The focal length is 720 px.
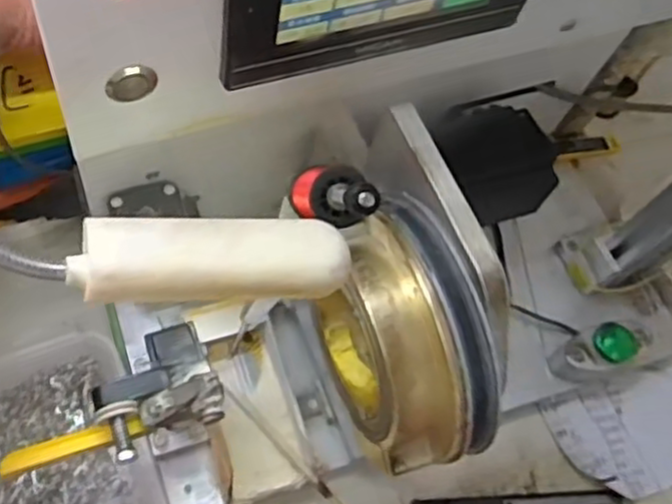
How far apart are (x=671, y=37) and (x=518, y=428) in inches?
10.06

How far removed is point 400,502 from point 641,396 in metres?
0.171

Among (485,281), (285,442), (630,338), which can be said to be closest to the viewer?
(485,281)

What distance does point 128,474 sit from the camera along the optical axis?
0.426 m

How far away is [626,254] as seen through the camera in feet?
1.531

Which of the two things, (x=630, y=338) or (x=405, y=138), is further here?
(x=630, y=338)

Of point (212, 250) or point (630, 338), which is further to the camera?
point (630, 338)

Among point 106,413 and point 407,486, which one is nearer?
point 106,413

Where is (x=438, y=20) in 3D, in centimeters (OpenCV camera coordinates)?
(4.2, -9.8, 30.8)

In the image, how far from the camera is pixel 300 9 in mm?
268

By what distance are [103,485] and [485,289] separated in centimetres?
26.3

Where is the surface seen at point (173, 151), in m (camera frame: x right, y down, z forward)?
(-0.097, -0.060, 0.415)

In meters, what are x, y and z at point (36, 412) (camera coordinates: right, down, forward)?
(-0.185, 0.099, 0.430)

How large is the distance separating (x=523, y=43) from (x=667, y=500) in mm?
281

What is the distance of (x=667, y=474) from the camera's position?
0.481 meters

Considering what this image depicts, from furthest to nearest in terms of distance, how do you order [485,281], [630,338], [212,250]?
[630,338] → [485,281] → [212,250]

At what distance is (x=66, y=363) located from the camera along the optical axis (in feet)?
1.445

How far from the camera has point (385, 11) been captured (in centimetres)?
28.8

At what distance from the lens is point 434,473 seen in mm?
460

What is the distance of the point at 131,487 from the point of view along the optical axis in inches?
16.71

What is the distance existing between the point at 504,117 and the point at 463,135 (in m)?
0.026

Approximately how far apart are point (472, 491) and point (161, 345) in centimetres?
21.9

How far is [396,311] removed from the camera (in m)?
0.298
